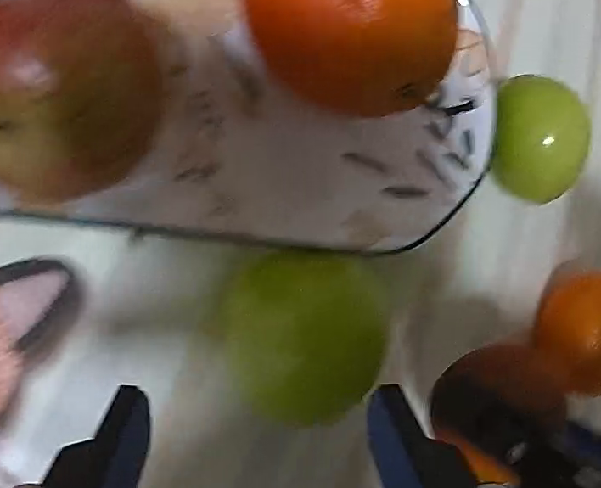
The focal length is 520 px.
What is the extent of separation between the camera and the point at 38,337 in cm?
16.8

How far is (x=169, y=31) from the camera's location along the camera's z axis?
18.3cm

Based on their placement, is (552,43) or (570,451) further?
(552,43)

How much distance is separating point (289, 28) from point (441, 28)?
4.7cm

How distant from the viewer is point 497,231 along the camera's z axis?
0.257 meters

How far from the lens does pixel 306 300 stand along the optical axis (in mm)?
160

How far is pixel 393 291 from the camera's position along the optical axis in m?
0.229

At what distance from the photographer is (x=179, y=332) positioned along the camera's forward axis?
189 mm

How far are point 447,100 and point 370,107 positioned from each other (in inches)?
3.46

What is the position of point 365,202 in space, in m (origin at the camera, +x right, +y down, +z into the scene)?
(0.026, -0.017, 0.211)

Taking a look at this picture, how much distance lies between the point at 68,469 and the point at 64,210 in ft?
0.346

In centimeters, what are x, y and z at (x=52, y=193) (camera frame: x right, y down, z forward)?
(-6.5, -1.4, 12.6)

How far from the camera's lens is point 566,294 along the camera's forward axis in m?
0.251

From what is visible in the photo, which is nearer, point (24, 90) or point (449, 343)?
point (24, 90)

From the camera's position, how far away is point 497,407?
0.164 m

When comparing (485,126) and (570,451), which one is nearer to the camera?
(570,451)

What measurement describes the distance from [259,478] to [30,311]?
0.113 meters

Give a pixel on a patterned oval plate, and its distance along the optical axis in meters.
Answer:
[295, 185], 0.202 meters
